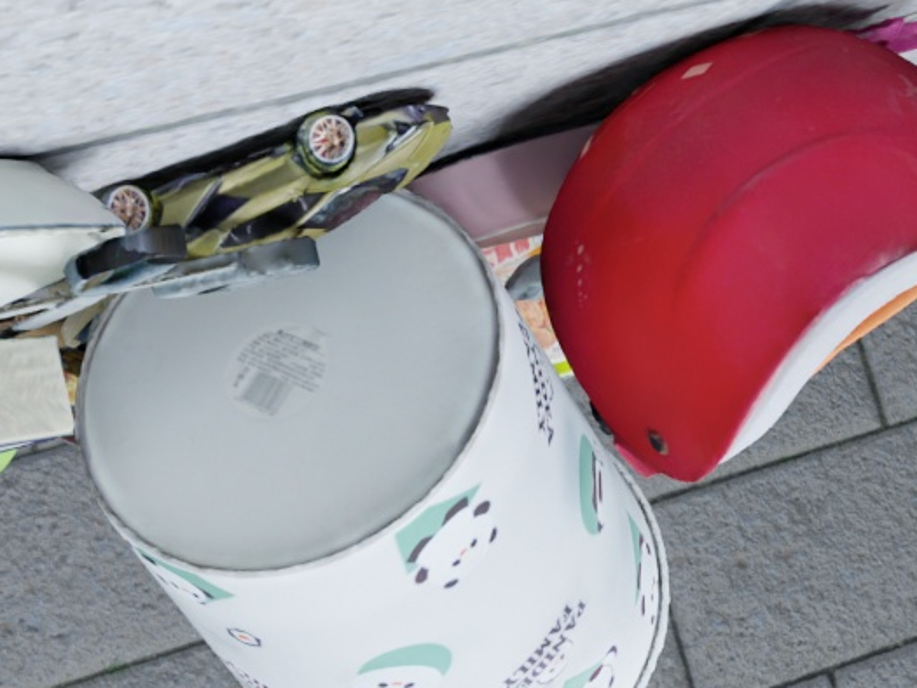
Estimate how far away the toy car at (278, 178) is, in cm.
62.2
